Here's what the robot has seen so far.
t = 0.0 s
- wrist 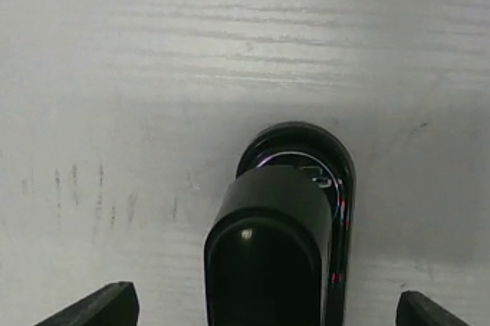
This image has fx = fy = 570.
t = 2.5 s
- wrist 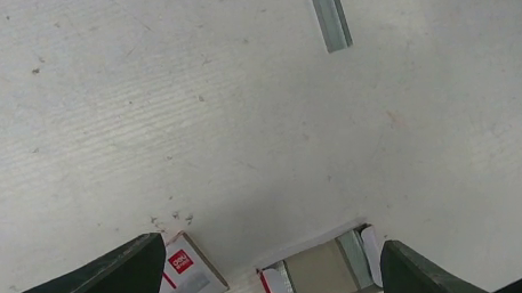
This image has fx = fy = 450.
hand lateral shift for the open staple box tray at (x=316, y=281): right: 2 centimetres
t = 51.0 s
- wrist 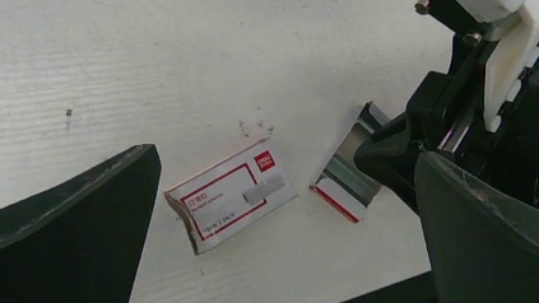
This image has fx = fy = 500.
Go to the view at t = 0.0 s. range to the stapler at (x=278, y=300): 13 centimetres
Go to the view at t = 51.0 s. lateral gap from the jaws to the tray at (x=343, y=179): right: 3 centimetres
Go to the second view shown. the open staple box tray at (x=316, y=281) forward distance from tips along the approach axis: 4 centimetres
